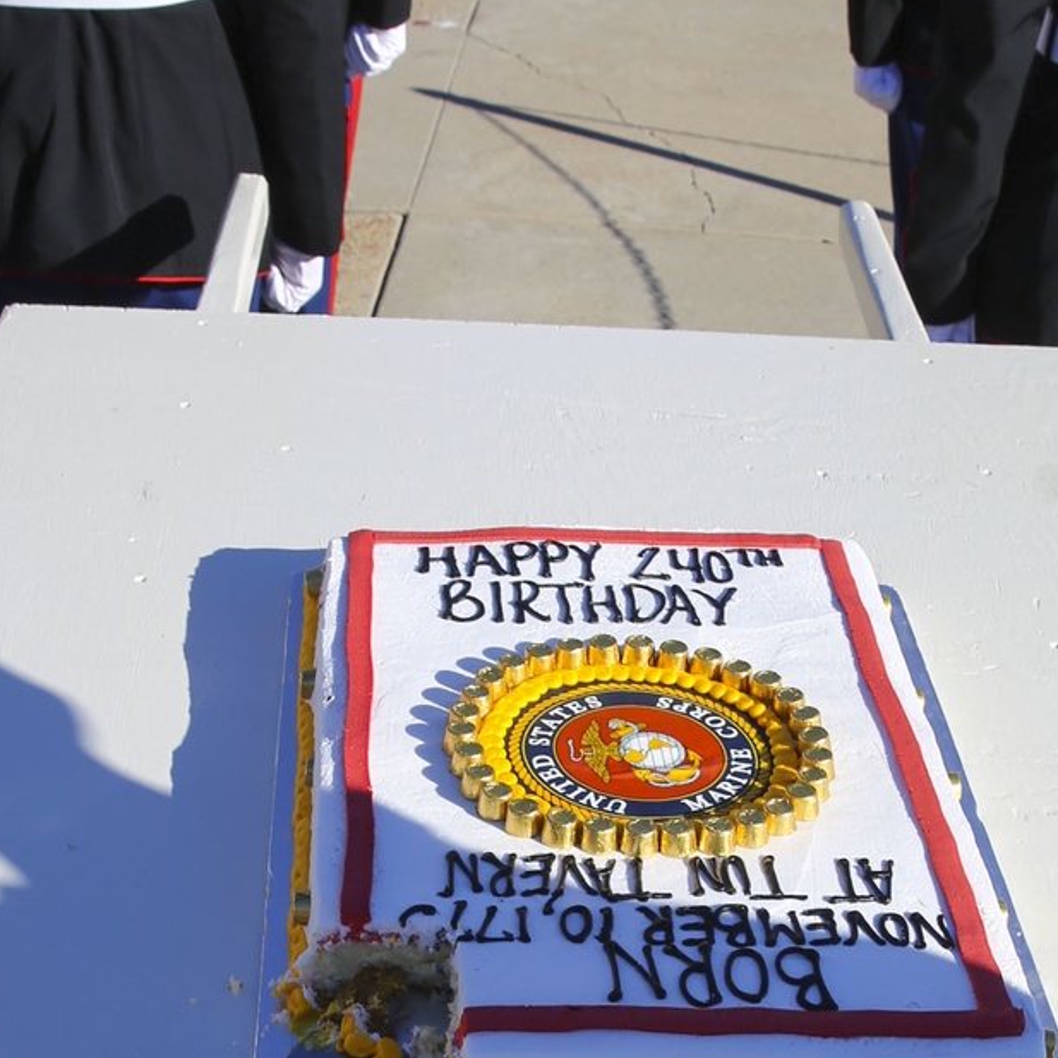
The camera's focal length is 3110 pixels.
[request] Camera-to-white frosted cake range?
[reply] 193 centimeters.
